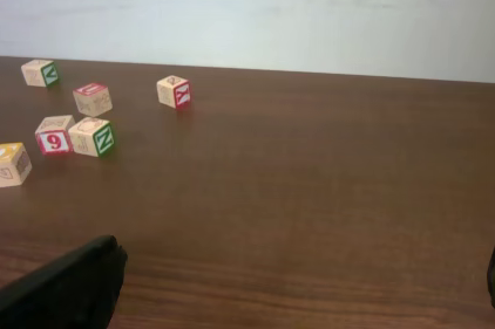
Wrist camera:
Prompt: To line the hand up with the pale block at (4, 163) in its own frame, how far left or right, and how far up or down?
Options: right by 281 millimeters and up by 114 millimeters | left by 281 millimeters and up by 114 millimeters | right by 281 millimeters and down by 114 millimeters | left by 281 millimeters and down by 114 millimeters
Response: left by 281 millimeters and down by 114 millimeters

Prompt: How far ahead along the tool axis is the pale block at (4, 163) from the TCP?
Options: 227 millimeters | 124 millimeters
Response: 227 millimeters

